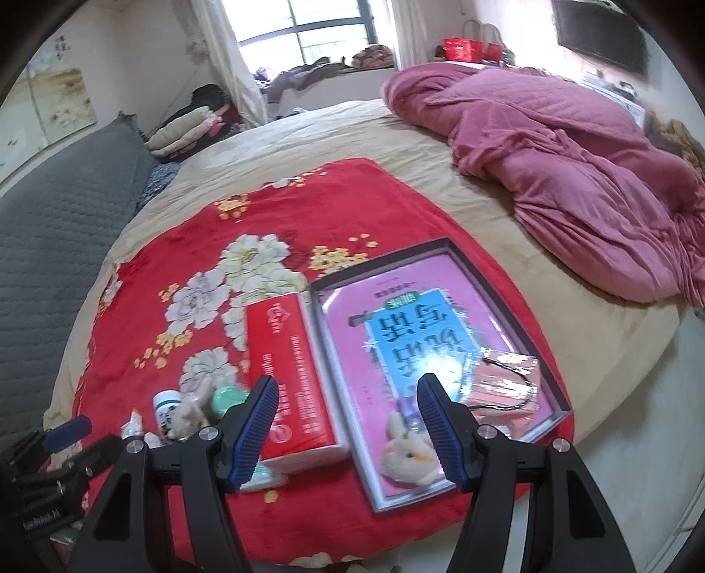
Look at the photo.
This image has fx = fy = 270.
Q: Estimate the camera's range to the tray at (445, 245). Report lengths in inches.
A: 15.5
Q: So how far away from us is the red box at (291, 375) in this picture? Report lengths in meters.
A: 0.239
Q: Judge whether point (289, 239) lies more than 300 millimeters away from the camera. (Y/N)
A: Y.
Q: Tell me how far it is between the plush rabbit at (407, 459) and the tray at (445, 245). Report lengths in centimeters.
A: 30.9
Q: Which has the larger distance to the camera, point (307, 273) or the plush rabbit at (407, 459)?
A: point (307, 273)
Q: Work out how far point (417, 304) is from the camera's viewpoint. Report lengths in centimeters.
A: 35.5
